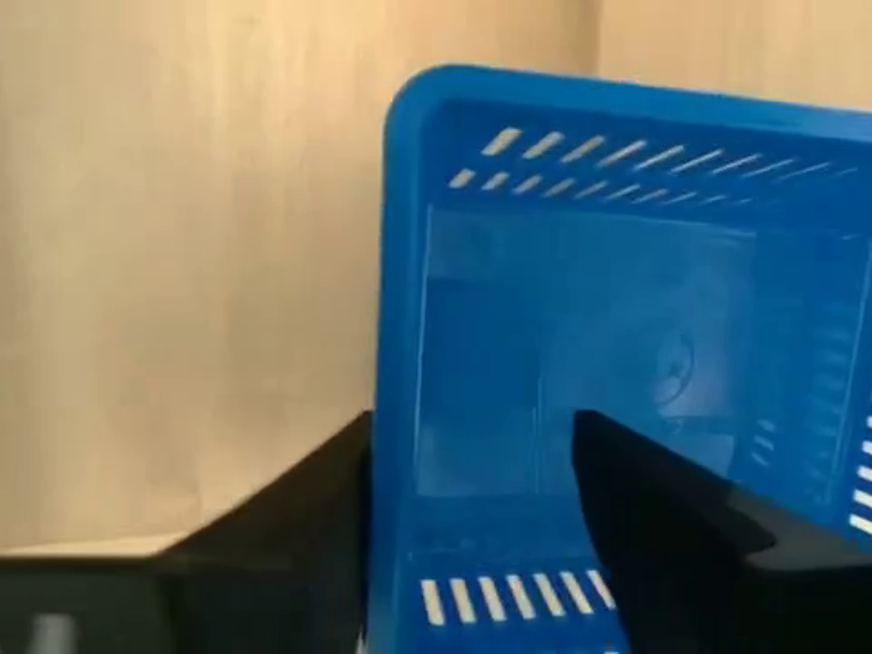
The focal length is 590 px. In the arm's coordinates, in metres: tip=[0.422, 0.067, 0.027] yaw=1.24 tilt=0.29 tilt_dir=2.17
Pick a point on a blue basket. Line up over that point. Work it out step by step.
Blue basket: at (713, 266)
Going straight down, the gripper lands at: (460, 400)
Error right in the picture ≈ 0.062 m
Error up in the picture ≈ 0.030 m
Picture right, in the arm's axes = (cos(yaw), sin(yaw)) = (cos(1.24), sin(1.24)) = (0.325, 0.946)
Picture up, in the arm's axes = (-sin(yaw), cos(yaw)) = (-0.946, 0.325)
Move = error right * picture right + error up * picture up = 0.062 * (0.325, 0.946) + 0.030 * (-0.946, 0.325) = (-0.008, 0.068) m
Target = tip + move = (0.422, 0.067) + (-0.008, 0.068) = (0.414, 0.135) m
Distance to move = sqrt((-0.008)^2 + 0.068^2) = 0.068 m
Lined up already (within 0.02 m)? 0.068 >= 0.02, so no
